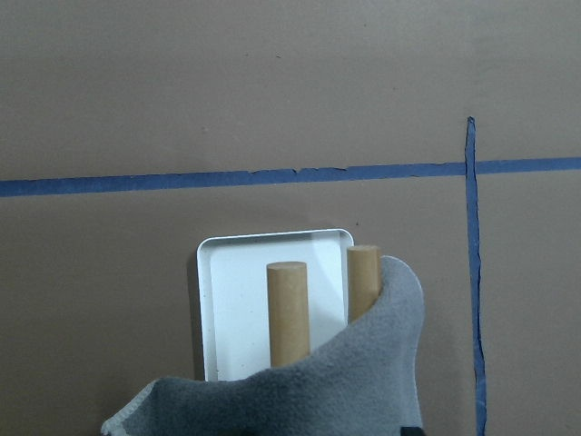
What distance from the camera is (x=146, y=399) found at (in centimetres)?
19.1

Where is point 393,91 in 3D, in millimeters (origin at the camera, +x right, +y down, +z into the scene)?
(74, -93, 306)

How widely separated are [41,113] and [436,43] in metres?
0.274

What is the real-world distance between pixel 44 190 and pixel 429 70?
10.85 inches

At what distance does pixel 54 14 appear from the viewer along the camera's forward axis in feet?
0.858

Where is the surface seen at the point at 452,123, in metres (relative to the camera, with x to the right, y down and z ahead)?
(0.121, -0.073, 0.315)

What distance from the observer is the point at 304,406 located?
144 mm

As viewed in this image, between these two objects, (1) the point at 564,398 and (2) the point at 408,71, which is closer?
(2) the point at 408,71

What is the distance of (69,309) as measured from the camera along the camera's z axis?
26.7 centimetres

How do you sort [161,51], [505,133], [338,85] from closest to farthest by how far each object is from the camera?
[161,51], [338,85], [505,133]

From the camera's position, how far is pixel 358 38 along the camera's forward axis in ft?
0.983

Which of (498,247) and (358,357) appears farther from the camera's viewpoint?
(498,247)

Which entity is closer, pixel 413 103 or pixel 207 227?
pixel 207 227

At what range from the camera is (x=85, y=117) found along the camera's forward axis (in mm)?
266

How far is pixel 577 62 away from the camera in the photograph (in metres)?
0.335

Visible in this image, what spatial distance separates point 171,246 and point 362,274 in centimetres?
14.3

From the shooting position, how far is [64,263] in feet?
0.871

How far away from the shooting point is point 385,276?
7.83 inches

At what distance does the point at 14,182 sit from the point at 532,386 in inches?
15.75

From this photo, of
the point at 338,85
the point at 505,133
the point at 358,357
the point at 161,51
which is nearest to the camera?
the point at 358,357

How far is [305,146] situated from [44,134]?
0.167 m

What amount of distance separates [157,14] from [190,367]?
0.232m

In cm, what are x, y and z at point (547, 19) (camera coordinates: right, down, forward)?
(20.2, -15.8, 32.9)
